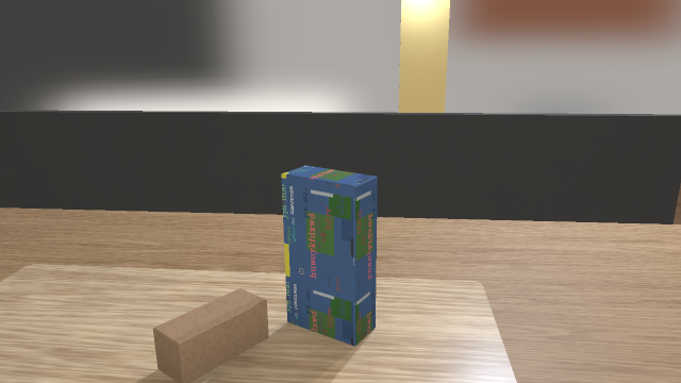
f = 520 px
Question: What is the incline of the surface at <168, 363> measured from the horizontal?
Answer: 90°

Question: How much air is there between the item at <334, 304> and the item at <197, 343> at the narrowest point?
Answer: 3.0 cm

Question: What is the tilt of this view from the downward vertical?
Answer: 73°

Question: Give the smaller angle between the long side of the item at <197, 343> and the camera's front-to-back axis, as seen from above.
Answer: 40°

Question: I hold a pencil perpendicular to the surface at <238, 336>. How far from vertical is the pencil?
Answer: 90°

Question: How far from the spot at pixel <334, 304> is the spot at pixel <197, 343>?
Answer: 12.1 cm

